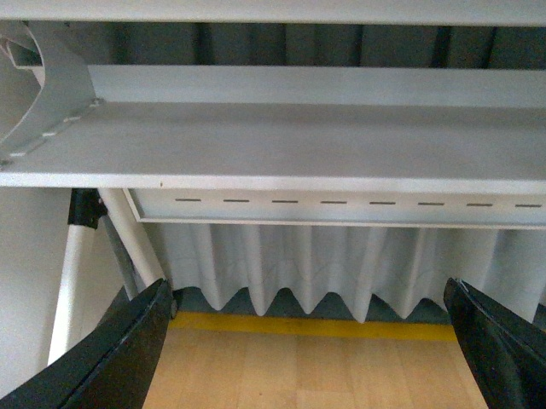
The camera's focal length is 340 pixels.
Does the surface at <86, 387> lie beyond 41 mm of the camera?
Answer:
Yes.
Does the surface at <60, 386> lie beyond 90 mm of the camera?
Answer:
No.
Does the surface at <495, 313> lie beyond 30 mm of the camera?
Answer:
Yes.
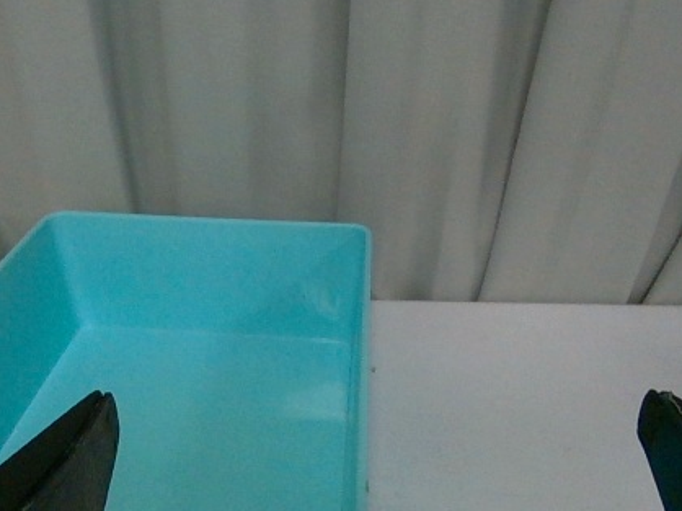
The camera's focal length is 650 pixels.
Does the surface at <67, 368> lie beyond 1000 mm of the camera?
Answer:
No.
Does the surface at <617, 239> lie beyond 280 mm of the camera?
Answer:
Yes.
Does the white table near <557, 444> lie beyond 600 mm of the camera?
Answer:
No.
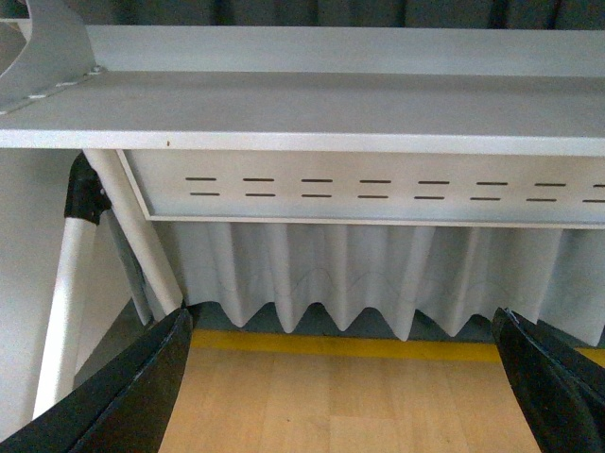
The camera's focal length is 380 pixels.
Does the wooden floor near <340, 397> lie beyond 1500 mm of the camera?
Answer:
No.
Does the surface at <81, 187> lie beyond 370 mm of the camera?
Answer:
Yes.
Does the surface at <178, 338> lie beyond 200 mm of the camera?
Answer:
No.
